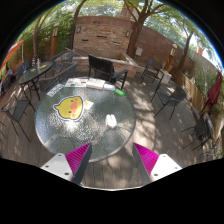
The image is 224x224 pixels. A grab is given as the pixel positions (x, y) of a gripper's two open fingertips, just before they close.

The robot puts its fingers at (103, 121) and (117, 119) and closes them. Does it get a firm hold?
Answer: Yes

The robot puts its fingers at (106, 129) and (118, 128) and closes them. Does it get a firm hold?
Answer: No

